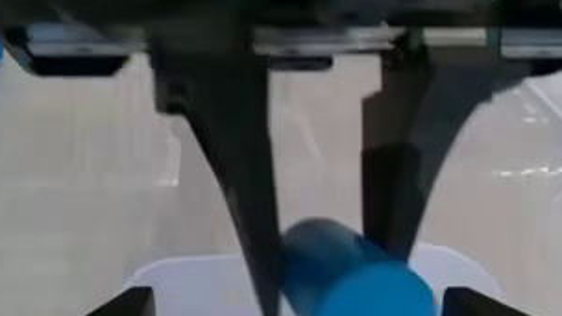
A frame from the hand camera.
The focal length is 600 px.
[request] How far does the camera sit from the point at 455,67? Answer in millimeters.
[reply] That's 166 millimeters.
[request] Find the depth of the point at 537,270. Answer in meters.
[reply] Looks like 0.348 meters.
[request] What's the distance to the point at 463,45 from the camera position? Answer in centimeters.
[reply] 17.2 centimeters or so.
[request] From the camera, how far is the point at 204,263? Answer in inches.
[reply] About 8.1 inches.
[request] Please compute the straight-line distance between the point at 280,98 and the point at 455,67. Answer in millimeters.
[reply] Roughly 262 millimeters.
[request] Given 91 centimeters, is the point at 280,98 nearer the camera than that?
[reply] yes
